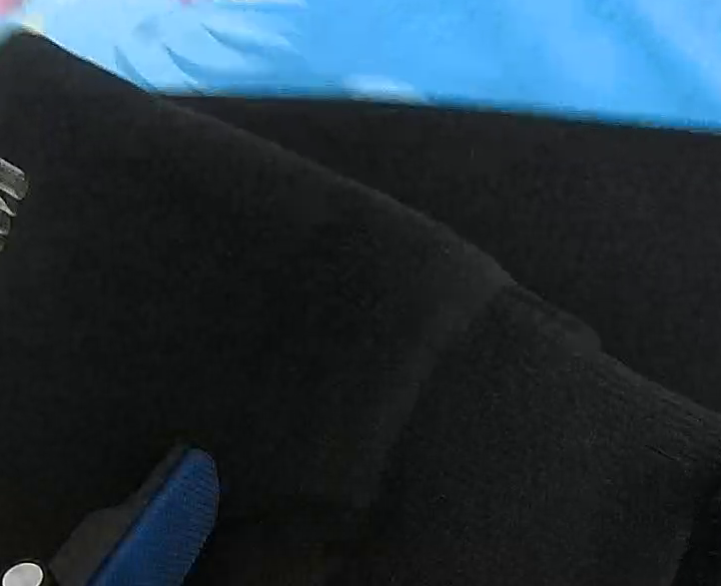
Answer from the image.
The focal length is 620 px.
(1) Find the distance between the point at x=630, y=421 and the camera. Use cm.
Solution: 10.0cm
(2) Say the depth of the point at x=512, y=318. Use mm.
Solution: 112mm
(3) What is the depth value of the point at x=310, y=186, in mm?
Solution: 129mm
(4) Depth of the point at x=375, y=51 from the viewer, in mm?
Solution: 219mm
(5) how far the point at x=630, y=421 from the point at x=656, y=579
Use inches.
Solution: 1.2in
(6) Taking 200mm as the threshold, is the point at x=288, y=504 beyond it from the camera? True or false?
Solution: false
